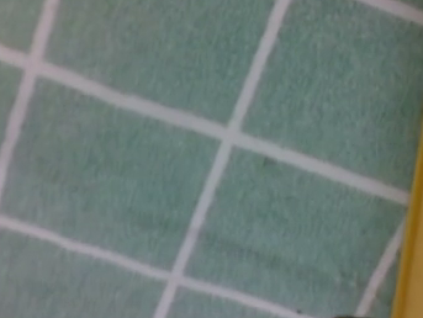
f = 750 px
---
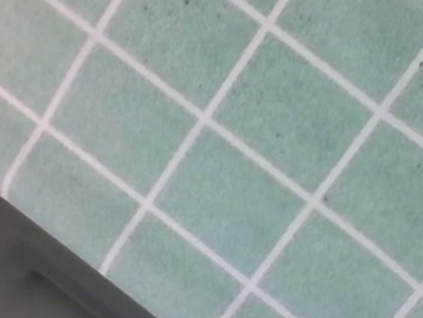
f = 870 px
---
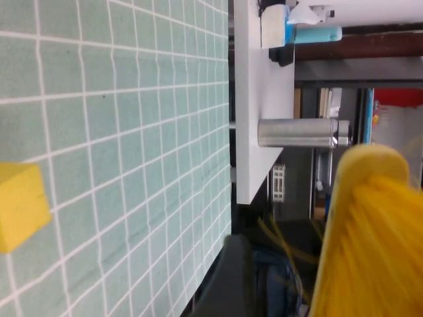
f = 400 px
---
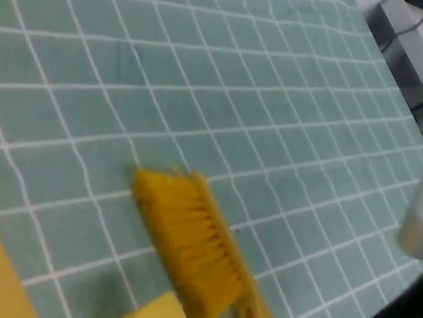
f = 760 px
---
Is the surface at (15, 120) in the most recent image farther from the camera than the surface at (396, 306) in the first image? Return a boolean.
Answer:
True
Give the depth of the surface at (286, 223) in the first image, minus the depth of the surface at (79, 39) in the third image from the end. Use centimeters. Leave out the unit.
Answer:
-12.7
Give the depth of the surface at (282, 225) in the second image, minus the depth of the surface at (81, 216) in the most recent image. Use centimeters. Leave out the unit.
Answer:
-15.5
